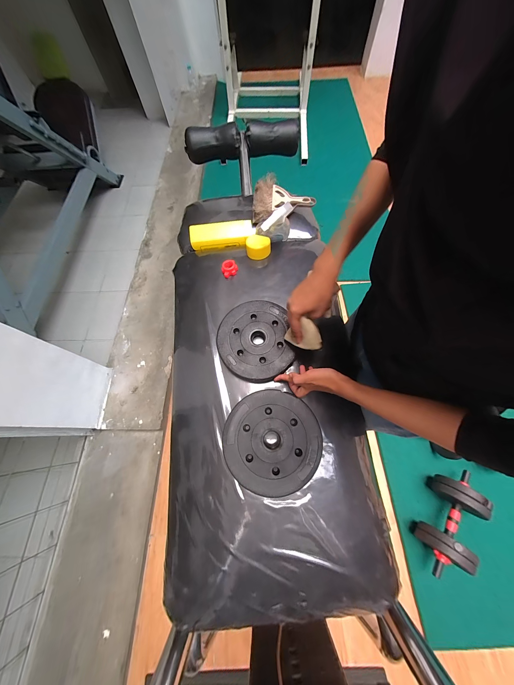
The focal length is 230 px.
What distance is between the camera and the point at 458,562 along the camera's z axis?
2.514 ft

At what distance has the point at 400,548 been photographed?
0.917m

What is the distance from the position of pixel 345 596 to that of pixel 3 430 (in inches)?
39.12

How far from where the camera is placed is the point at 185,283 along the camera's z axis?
61.8 cm

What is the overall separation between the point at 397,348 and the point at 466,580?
1.235 meters

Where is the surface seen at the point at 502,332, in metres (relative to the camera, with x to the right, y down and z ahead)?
(0.302, -0.013, 0.283)

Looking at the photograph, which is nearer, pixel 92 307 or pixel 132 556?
pixel 132 556

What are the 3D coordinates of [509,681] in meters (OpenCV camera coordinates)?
(0.858, 1.150, 0.779)

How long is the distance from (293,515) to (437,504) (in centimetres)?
90.4

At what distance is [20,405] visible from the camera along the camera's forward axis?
2.399ft

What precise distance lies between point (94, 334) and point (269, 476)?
1.731 m

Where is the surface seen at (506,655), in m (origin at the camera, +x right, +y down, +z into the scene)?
(0.885, 1.110, 0.814)

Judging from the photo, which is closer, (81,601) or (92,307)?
(81,601)

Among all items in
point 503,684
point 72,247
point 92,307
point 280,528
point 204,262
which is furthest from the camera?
point 72,247

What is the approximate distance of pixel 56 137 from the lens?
1.455m

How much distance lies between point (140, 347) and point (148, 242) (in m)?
0.749

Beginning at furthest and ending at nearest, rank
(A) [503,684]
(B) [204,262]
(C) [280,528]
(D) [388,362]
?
(A) [503,684], (B) [204,262], (C) [280,528], (D) [388,362]

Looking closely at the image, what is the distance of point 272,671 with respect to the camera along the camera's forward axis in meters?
0.505

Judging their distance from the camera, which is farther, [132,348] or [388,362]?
[132,348]

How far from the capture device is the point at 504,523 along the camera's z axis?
96.7 centimetres

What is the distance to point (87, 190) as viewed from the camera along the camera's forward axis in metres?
1.857

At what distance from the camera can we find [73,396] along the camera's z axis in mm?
927

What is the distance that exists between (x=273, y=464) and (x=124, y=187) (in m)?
2.728
